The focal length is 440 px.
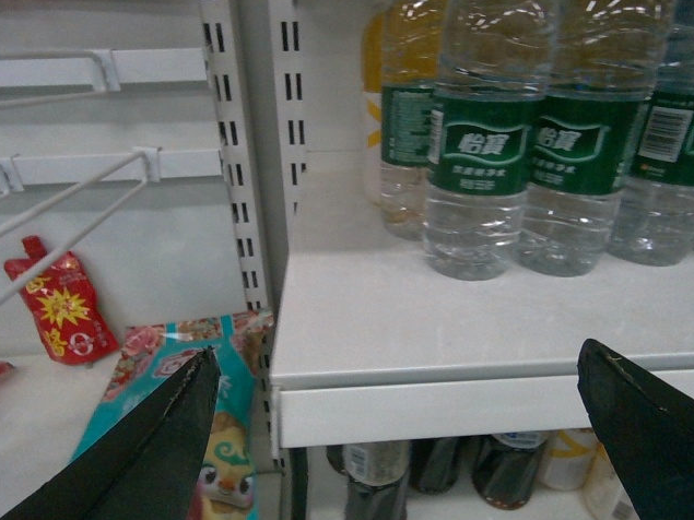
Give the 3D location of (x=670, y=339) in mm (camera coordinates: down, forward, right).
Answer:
(45, 241, 183)

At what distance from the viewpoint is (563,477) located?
1.483 feet

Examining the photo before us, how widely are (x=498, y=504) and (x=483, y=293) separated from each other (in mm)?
295

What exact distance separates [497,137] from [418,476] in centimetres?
36.9

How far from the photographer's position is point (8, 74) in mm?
433

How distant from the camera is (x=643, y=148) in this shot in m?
0.28

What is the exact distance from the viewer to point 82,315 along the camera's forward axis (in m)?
0.57

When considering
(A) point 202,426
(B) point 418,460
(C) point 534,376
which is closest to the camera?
(A) point 202,426

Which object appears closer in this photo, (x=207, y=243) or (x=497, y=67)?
(x=497, y=67)

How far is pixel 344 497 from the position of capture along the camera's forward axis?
470 millimetres

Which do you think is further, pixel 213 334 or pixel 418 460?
pixel 213 334

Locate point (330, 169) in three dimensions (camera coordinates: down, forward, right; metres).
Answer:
(-0.108, 0.527, -0.020)

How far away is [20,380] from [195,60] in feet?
1.53

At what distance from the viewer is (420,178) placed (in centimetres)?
32.8

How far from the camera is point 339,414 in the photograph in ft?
0.72

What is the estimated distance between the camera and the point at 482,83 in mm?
241

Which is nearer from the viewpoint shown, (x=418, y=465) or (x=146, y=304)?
(x=418, y=465)

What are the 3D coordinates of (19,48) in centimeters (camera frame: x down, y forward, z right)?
(-20.7, 43.8, -32.1)

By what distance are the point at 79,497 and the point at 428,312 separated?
0.742 ft

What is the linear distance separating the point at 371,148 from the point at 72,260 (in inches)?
15.80

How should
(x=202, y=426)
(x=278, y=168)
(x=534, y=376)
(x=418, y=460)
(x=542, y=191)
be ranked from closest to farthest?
1. (x=202, y=426)
2. (x=534, y=376)
3. (x=542, y=191)
4. (x=418, y=460)
5. (x=278, y=168)

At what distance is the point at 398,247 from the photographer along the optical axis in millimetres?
352

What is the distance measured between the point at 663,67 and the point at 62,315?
26.06 inches
